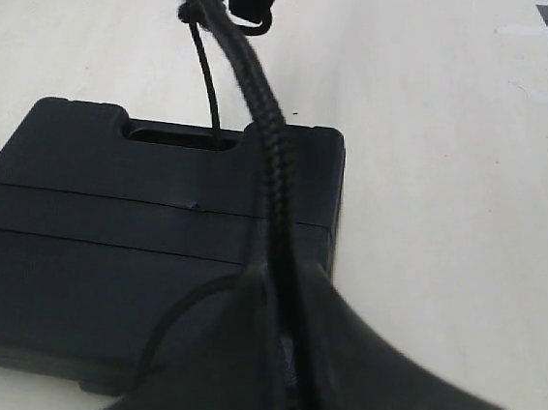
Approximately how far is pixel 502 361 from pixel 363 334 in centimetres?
29.8

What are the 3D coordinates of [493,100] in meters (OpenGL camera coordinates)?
(0.226, 0.109, -0.490)

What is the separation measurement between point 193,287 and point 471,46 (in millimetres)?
439

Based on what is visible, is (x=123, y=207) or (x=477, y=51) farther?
(x=477, y=51)

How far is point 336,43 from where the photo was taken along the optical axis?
1.807 ft

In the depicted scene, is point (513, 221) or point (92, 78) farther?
point (92, 78)

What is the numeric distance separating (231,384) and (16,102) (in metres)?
0.51

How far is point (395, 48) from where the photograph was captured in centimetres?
54.4

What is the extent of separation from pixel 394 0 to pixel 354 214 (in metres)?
0.35

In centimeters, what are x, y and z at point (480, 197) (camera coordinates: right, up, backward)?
(18.0, 0.6, -41.4)

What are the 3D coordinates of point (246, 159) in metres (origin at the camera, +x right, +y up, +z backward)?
(-0.021, 0.035, -0.361)

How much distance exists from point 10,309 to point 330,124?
1.029 feet

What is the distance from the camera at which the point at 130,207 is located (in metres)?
0.34

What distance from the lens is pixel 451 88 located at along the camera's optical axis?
502mm

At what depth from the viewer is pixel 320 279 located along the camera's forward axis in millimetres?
104

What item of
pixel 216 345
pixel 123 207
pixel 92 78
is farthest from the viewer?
pixel 92 78

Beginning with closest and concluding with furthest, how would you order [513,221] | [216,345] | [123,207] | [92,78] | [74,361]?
[216,345]
[74,361]
[123,207]
[513,221]
[92,78]

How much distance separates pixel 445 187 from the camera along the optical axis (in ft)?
1.39

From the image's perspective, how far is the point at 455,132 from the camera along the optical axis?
46.2 cm

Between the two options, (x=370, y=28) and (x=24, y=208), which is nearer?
(x=24, y=208)

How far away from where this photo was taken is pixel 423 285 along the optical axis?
36.4cm

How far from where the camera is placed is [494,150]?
17.64 inches

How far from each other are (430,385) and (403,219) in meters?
0.35
